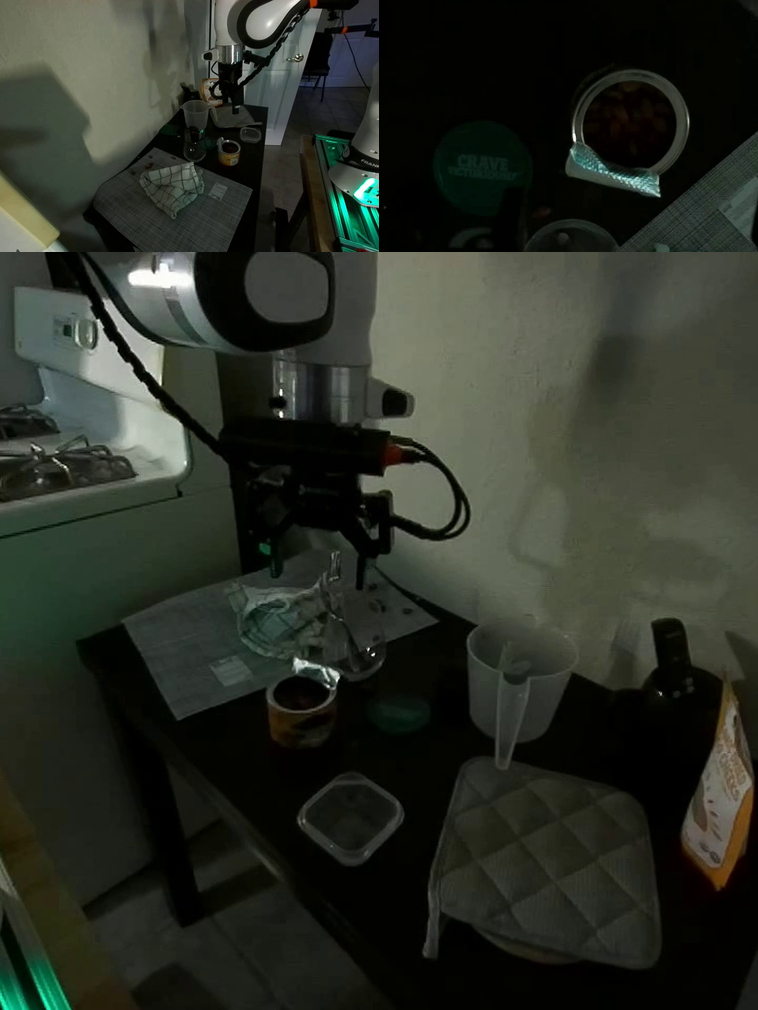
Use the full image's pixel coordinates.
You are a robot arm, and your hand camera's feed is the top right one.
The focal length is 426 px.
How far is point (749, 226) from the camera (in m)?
0.402
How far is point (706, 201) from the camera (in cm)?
39.4
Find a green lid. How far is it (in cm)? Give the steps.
Location: (482, 167)
Opposite edges: (444, 197), (515, 135)
Apparent size = √((515 - 444)² + (197 - 135)²) = 94 px
True size ≈ 8.6 cm
Distance = focal length · true size / apparent size = 426 · 8.6 / 94 = 39.0 cm
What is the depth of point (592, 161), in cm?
30.4
